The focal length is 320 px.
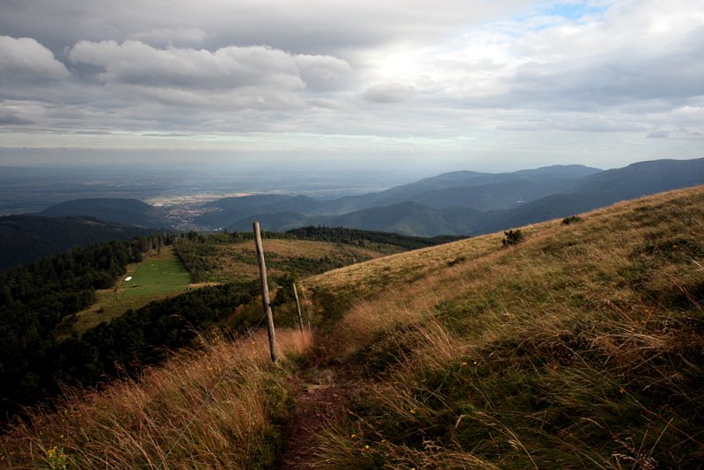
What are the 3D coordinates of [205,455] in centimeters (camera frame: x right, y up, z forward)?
(-177, -267, 392)

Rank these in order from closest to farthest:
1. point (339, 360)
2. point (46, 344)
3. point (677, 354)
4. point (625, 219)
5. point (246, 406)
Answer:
point (677, 354) → point (246, 406) → point (339, 360) → point (625, 219) → point (46, 344)

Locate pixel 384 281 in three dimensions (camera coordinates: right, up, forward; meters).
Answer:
(2.22, -3.19, 22.36)

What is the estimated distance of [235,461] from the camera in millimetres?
3938

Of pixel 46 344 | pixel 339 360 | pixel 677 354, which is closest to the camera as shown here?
pixel 677 354

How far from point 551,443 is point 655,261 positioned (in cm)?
674

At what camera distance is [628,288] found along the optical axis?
19.7 ft

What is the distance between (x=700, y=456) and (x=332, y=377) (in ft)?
18.9

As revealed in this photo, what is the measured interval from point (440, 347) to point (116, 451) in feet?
15.2

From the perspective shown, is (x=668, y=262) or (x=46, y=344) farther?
(x=46, y=344)

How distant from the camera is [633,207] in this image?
1939cm

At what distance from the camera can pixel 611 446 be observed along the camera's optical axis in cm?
276

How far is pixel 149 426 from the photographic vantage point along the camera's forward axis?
182 inches

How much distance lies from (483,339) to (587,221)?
1792 cm

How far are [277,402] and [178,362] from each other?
3.98 meters

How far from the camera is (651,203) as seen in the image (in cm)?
1811

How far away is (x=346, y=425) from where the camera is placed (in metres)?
4.37

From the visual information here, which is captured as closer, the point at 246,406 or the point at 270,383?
the point at 246,406

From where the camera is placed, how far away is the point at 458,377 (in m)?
4.51

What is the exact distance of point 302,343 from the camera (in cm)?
956

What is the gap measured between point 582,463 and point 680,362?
71.7 inches

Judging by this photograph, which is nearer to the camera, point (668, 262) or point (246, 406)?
point (246, 406)

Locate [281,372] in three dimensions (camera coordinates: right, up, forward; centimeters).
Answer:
(-154, -299, 702)
